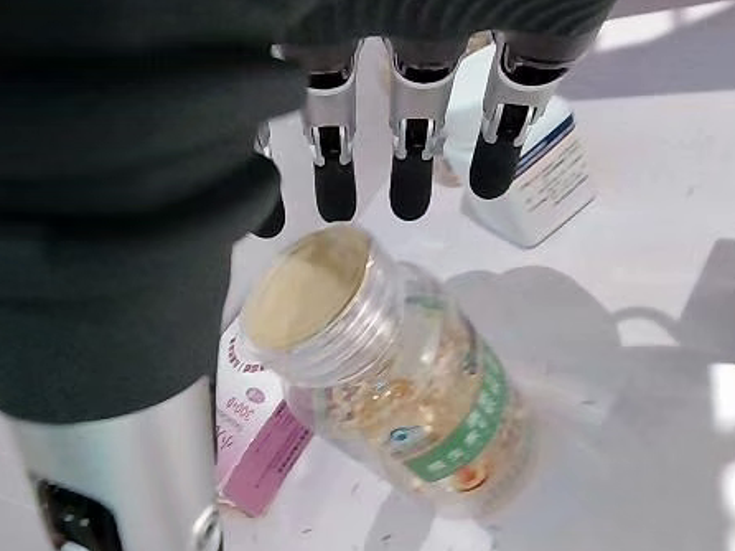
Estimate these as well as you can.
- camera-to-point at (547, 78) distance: 4.6 inches.
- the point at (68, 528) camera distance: 2.6 inches.
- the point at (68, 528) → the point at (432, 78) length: 4.5 inches.
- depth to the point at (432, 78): 4.9 inches.
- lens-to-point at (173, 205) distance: 2.2 inches.
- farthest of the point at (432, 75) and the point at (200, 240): The point at (432, 75).
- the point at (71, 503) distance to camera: 2.5 inches.
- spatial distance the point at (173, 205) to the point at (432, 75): 3.4 inches.
